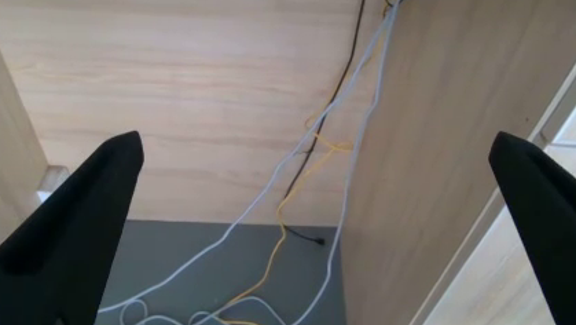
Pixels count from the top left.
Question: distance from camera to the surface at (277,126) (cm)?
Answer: The surface at (277,126) lies at roughly 95.8 cm from the camera.

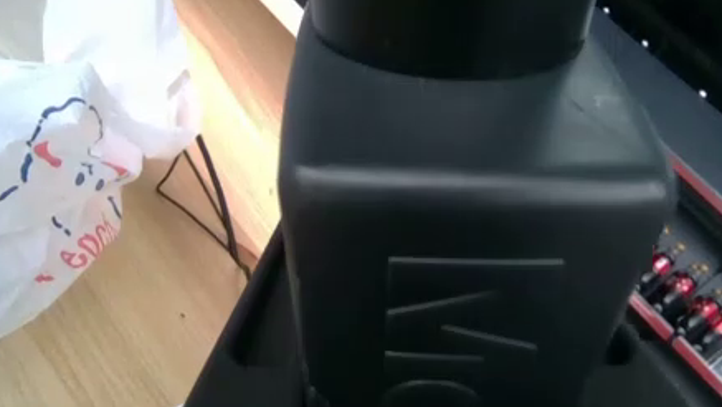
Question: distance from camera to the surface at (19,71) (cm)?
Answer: The surface at (19,71) lies at roughly 18.0 cm from the camera.

